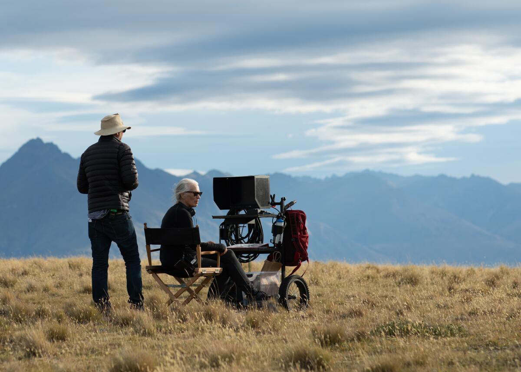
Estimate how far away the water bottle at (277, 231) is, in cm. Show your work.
Endpoints: (279, 217), (275, 244)
Real size ~ 36.6 cm
Size in pixels = sqrt((279 - 275)**2 + (244 - 217)**2) = 27 px
Focal length ~ 1280 px
Distance from the camera = focal length * real size / size in pixels = 1280 * 36.6 / 27 = 1735.1 cm
